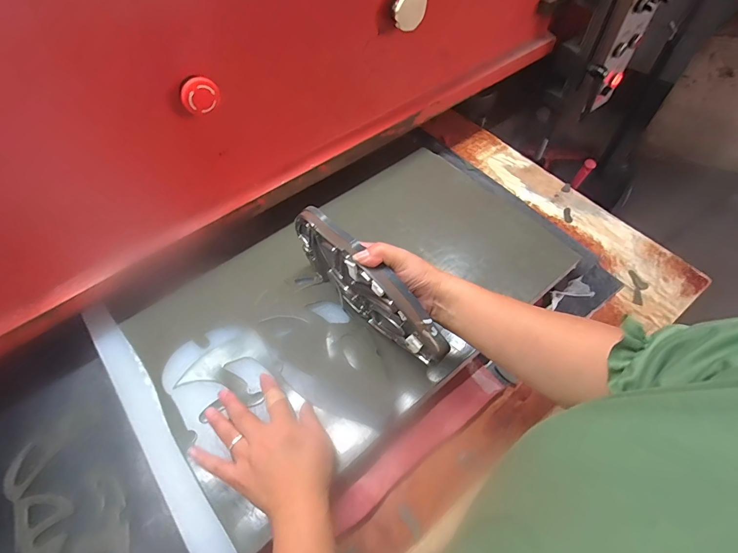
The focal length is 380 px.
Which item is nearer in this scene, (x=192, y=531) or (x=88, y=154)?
(x=192, y=531)

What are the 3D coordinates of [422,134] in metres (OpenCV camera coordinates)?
(0.104, -0.276, 0.735)

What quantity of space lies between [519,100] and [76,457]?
1059 millimetres

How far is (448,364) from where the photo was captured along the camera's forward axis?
1.576 ft

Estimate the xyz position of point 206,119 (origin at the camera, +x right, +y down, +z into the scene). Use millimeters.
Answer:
(-241, -233, 560)

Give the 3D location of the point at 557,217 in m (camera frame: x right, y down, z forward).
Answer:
(0.321, -0.101, 0.644)

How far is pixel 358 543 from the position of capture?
38.6 centimetres

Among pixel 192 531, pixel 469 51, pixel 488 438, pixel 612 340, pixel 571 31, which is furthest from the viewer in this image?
pixel 571 31

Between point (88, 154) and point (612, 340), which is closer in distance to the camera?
point (612, 340)

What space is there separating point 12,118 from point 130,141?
0.12 meters

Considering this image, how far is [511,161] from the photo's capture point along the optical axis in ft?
2.38

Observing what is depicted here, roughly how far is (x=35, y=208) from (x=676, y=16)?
1.83m

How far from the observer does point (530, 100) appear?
90.9cm

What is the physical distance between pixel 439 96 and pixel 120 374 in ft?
2.07

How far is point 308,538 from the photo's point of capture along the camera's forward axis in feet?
1.05

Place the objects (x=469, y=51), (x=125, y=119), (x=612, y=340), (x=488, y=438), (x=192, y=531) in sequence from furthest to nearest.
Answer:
(x=469, y=51)
(x=125, y=119)
(x=488, y=438)
(x=192, y=531)
(x=612, y=340)

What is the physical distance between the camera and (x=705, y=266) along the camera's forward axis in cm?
159.8

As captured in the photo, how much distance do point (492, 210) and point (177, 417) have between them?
532 mm

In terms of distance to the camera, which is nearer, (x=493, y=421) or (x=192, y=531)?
(x=192, y=531)

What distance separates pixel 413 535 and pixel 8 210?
66.7 cm

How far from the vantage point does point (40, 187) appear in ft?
1.75

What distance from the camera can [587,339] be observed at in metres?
0.34

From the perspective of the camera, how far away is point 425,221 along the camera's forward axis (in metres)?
0.59
